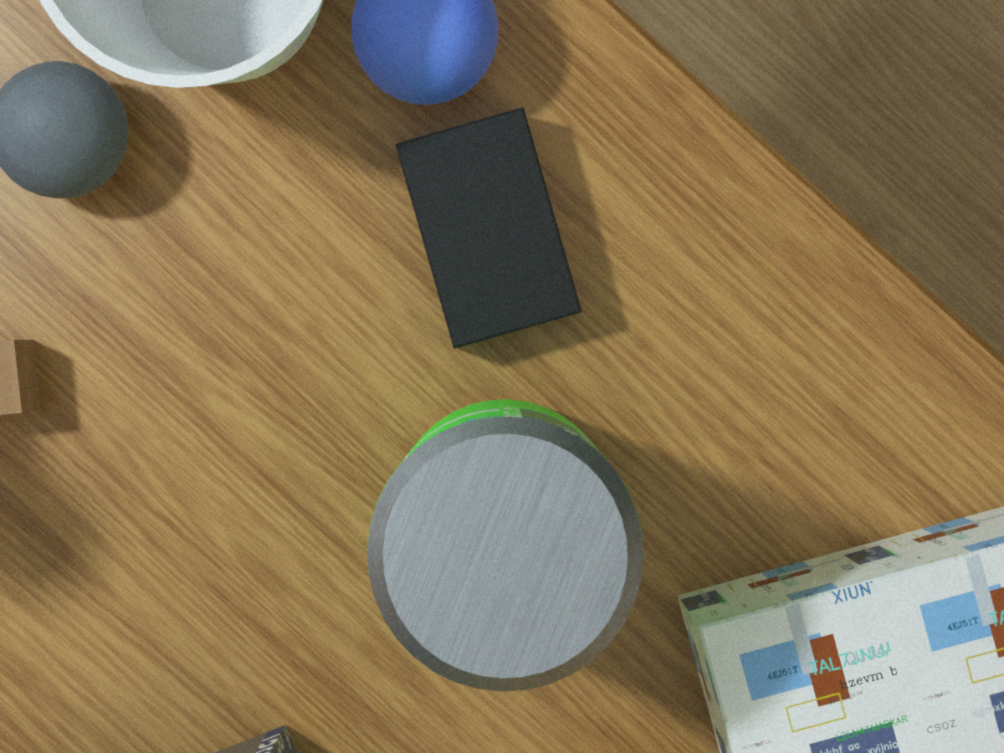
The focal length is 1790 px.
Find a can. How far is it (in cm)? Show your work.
Pixel: (504, 548)
Edge pixels: (410, 451), (600, 653)
Apparent size = √((600 − 410)² + (653 − 451)²) = 277 px
Actual size ≈ 6.6 cm
Depth = focal length × actual size / apparent size = 1790 × 6.6 / 277 = 42.6 cm
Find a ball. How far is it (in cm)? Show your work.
Pixel: (60, 130)
Edge pixels: (64, 61), (64, 197)
Apparent size = 197 − 61 = 136 px
Actual size ≈ 3.9 cm
Depth = focal length × actual size / apparent size = 1790 × 3.9 / 136 = 51.3 cm
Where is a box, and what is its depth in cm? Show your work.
Pixel: (488, 227)
Edge pixels: (459, 126), (517, 329)
Apparent size = √((517 − 459)² + (329 − 126)²) = 211 px
Actual size ≈ 6.2 cm
Depth = focal length × actual size / apparent size = 1790 × 6.2 / 211 = 52.6 cm
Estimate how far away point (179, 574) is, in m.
0.547
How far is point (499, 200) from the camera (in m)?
0.524
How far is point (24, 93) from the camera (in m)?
0.507
